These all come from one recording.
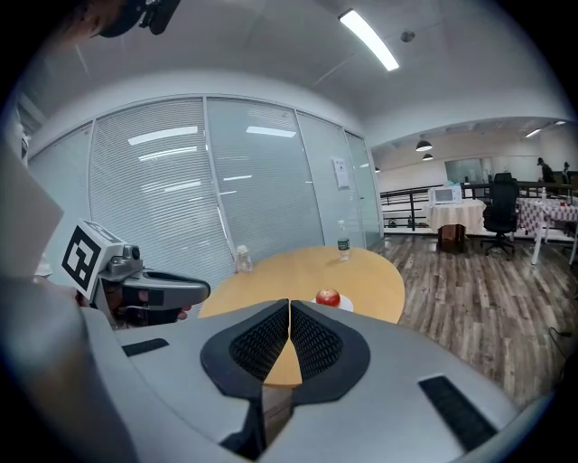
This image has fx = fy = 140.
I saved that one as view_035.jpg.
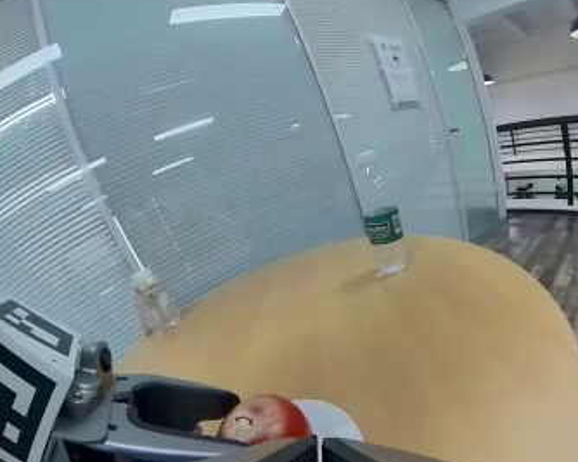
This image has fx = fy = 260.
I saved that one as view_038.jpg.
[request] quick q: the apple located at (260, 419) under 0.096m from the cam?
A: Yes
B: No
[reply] B: No
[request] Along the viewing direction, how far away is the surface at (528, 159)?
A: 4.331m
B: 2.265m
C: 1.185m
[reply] B: 2.265m
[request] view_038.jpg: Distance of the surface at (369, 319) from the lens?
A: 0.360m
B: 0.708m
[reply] A: 0.360m
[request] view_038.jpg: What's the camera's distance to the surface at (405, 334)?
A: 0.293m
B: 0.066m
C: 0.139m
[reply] A: 0.293m
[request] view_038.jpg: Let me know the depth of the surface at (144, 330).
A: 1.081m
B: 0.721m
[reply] B: 0.721m
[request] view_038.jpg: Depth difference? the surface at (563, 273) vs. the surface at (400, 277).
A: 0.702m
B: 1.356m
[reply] A: 0.702m
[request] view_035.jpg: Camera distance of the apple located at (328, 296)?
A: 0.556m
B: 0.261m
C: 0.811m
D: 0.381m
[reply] D: 0.381m
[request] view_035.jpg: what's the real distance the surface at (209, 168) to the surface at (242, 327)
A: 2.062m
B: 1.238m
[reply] B: 1.238m
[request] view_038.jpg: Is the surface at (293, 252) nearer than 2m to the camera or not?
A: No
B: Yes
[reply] B: Yes
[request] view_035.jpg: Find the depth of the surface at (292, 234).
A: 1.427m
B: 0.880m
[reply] A: 1.427m
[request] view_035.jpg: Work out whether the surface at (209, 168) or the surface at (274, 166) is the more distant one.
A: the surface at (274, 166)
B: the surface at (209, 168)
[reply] A: the surface at (274, 166)
